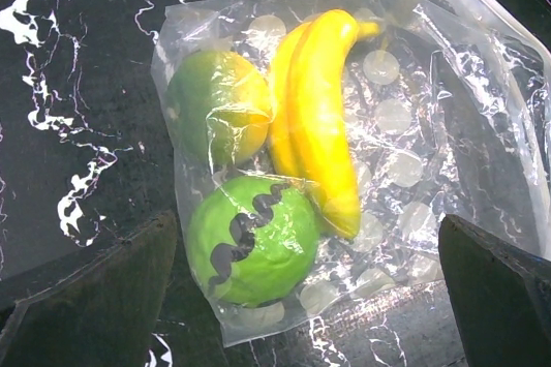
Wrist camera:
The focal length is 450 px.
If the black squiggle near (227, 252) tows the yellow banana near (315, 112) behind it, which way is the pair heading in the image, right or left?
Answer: Left
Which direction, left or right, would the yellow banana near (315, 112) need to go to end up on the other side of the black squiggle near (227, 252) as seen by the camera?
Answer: Left
